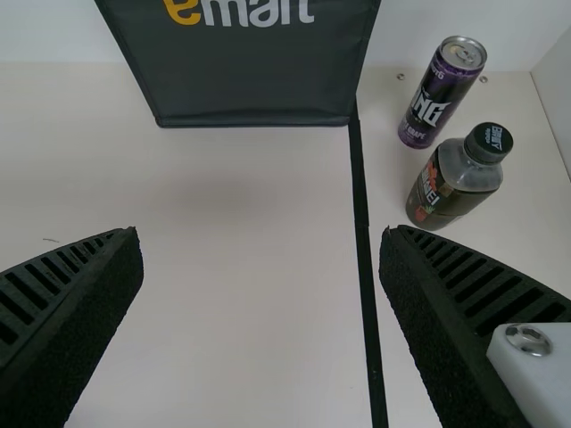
The point at x=146, y=46: more than 80 centimetres from the lens or not?
[A] No [B] Yes
Answer:
A
Judging from the image, how far is the point at x=526, y=302 from the point at x=539, y=76?
[A] 66.9 centimetres [B] 32.6 centimetres
Answer:
A
please estimate depth for the point at x=357, y=70
[A] 44.5 centimetres [B] 30.0 centimetres
Answer:
A
What's the distance from my viewpoint to the point at x=539, y=76?
[A] 208.6 centimetres [B] 396.9 centimetres [C] 109.6 centimetres [D] 57.6 centimetres
Answer:
D
Please determine whether the point at x=533, y=175 is closer to the camera than the point at x=431, y=283.
[A] Yes [B] No
Answer:
B
At what distance from the camera does the point at x=514, y=316 appear?
[A] 15.0 centimetres [B] 7.2 centimetres
Answer:
B
Depth reading at the point at x=526, y=302?
[A] 5.0 centimetres [B] 7.5 centimetres
Answer:
B
